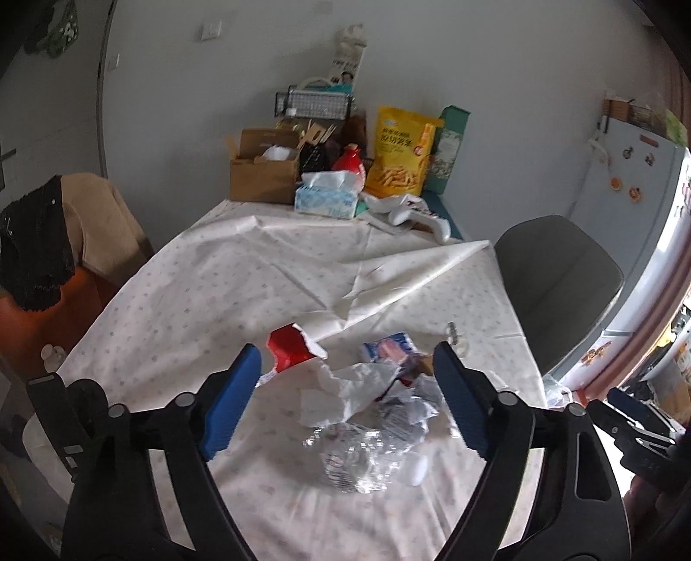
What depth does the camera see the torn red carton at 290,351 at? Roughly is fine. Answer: about 29cm
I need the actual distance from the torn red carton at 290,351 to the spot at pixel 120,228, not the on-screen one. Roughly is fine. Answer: about 48cm
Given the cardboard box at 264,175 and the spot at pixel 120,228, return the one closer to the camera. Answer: the spot at pixel 120,228
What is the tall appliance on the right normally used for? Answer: Keeping food cold
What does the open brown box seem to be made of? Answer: Cardboard
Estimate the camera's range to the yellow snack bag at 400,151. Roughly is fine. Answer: about 74cm
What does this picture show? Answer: A two-fingered gripper faces a cloth-covered table with crumpled wrappers in the middle and assorted household items at the back.
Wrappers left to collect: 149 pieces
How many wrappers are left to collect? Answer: 149 pieces
